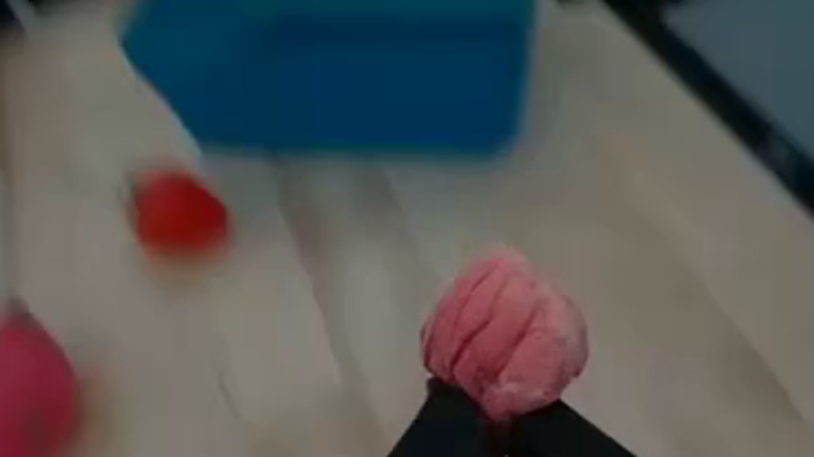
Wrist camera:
The red cherry tomato at (180,211) lies at roughly 321 mm from the camera.
From the image, the width of the red cherry tomato at (180,211) is estimated at 41 mm.
